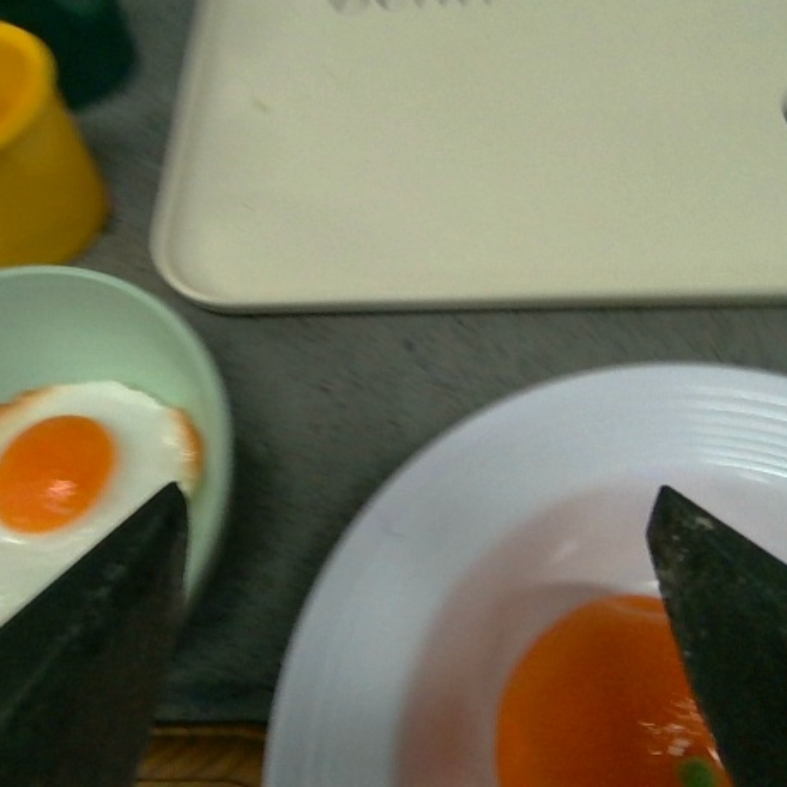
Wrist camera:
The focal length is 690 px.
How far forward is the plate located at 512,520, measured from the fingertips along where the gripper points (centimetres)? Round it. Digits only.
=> 7
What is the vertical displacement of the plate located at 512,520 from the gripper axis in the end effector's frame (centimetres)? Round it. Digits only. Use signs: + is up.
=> -6
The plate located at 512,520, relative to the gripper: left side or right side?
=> right
